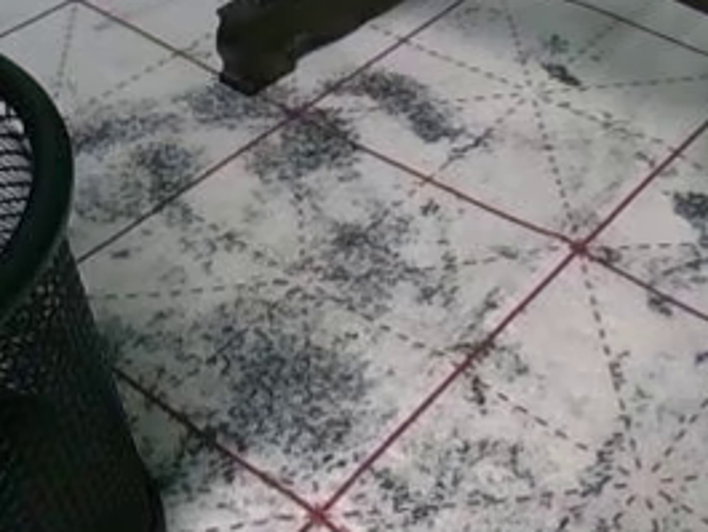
Compared with the spot at pixel 434,14, is the spot at pixel 533,493 farther from the camera? Return a boolean.
False
Compared with the spot at pixel 631,434, is the spot at pixel 551,260 farther from the camera? Return a boolean.
True
Compared with the spot at pixel 565,354, is the spot at pixel 380,145 farther from the camera? Return a boolean.
True
